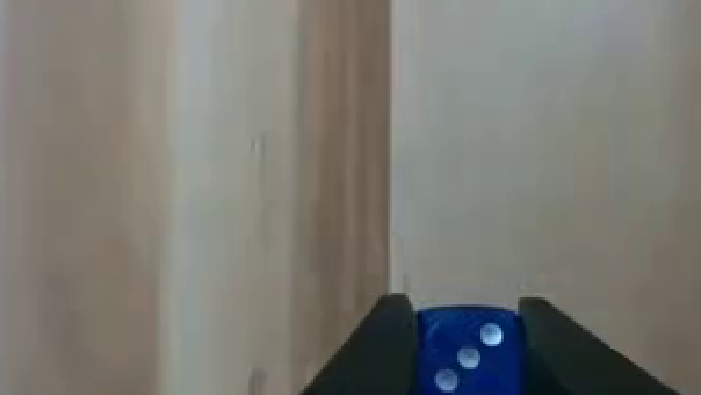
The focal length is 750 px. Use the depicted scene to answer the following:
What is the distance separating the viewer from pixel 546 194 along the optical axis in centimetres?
13.5

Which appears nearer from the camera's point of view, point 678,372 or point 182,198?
point 678,372

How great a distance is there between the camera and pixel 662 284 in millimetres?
128

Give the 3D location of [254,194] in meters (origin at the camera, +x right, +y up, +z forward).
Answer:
(-0.019, 0.001, 0.150)

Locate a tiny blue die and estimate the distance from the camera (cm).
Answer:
(463, 356), 9.3 cm

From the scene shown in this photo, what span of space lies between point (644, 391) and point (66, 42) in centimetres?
13.9

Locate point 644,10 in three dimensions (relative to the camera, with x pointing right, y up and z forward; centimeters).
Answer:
(5.3, 3.4, 13.3)

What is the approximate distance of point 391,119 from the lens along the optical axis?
0.473 feet

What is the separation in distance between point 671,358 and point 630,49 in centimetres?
5.5

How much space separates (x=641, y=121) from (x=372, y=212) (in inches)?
2.04

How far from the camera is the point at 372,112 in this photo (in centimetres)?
14.5

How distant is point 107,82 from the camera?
161 millimetres

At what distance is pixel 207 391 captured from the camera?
148 millimetres

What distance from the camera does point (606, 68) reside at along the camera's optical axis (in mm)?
134

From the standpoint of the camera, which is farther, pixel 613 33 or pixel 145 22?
pixel 145 22

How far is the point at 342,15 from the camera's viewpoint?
0.488 ft

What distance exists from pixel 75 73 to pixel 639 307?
0.123 metres
